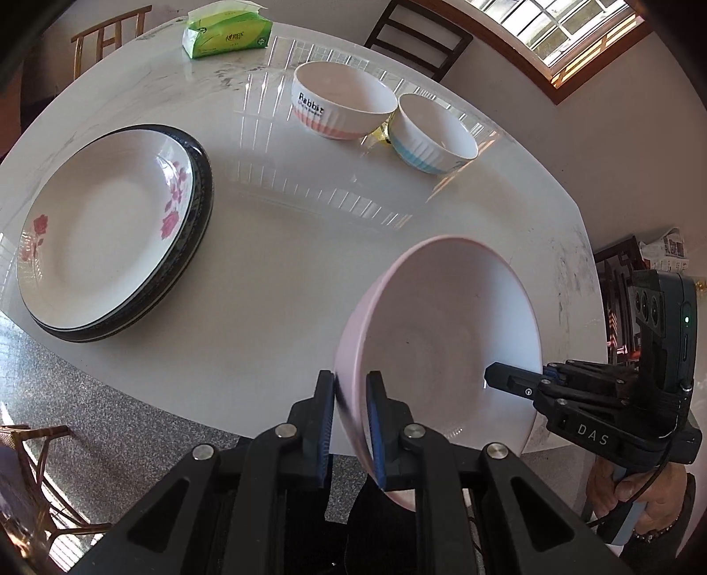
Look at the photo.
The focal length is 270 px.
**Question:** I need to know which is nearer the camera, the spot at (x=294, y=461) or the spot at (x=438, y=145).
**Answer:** The spot at (x=294, y=461)

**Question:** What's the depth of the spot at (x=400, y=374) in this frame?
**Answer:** Roughly 17.2 cm

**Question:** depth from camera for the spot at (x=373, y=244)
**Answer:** Roughly 24.3 cm

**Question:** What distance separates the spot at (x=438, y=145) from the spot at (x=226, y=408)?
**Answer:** Roughly 30.0 cm

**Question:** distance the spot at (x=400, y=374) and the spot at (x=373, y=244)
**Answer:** Roughly 12.3 cm

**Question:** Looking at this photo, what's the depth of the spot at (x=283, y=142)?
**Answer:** Roughly 24.0 cm

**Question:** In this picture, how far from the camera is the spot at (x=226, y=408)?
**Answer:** Roughly 16.4 cm

